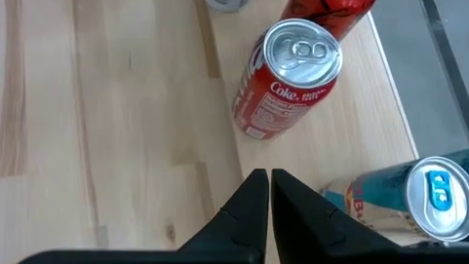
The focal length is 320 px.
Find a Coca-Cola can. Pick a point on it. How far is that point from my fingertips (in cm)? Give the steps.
Where the fingertips would meet: pixel (275, 184), depth ≈ 10.9 cm
Coca-Cola can: pixel (295, 59), depth ≈ 21.1 cm
Ahead = object depth − fingertip depth = 21.1 − 10.9 = 10.2 cm
Right of the fingertips ≈ 2.4 cm
Down from the fingertips ≈ -6.5 cm
Total distance = √(ahead² + right² + down²) = √(10.2² + 2.4² + (-6.5)²) = 12.3 cm
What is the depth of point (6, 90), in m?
0.330
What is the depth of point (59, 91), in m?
0.340
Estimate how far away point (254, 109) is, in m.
0.254
